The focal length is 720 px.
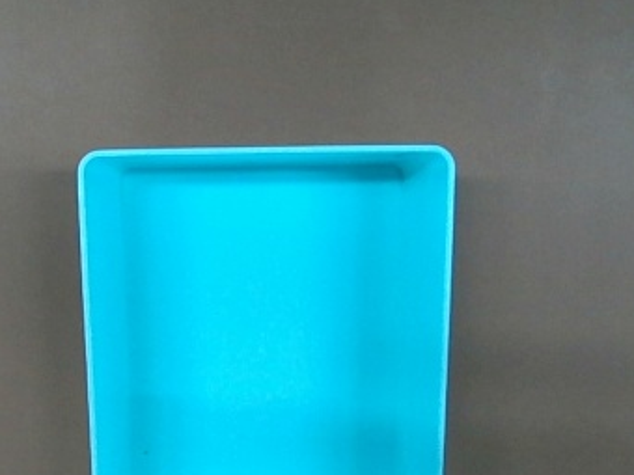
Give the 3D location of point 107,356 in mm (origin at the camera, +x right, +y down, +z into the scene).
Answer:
(-150, 86, 500)

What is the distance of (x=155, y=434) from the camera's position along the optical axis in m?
0.57

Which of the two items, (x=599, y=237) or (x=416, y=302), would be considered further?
(x=599, y=237)

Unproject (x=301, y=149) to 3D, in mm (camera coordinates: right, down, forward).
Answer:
(-11, -54, 456)

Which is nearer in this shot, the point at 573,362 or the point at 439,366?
the point at 439,366

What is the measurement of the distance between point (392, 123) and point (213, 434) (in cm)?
28.3

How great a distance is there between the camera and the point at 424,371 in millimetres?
519

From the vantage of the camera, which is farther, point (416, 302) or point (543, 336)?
point (543, 336)

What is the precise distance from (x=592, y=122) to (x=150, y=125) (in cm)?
33.4

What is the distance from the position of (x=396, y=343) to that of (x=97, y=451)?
24.5cm

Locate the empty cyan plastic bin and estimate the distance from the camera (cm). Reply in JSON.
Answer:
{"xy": [263, 373], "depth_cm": 57.3}

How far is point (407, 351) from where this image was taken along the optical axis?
562 mm

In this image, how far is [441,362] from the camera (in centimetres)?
48.3

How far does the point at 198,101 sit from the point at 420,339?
0.24m

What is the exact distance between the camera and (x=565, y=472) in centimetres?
60.5

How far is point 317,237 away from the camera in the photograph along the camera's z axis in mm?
568

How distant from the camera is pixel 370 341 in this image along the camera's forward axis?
1.899 feet

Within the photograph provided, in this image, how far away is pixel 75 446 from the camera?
56.6cm
